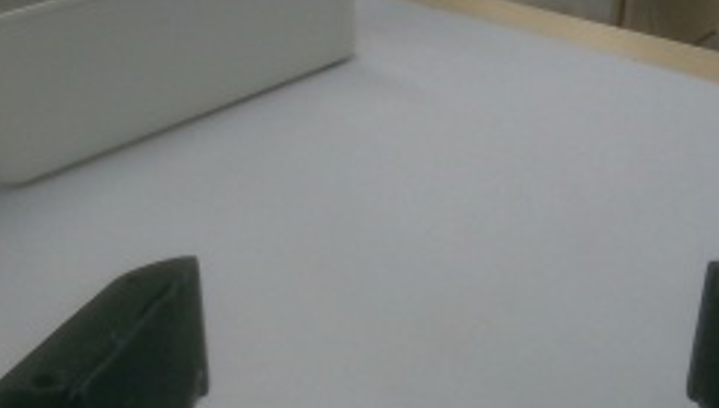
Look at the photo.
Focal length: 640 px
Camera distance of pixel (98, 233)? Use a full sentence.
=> The distance between the lens and pixel (98, 233) is 336mm.
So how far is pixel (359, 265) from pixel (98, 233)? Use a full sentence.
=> The direct distance between pixel (359, 265) and pixel (98, 233) works out to 143mm.
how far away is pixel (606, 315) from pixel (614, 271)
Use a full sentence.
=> In the real scene, pixel (614, 271) and pixel (606, 315) are separated by 27mm, point to point.
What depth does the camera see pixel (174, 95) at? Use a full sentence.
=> Seen from the camera, pixel (174, 95) lies at a depth of 412mm.
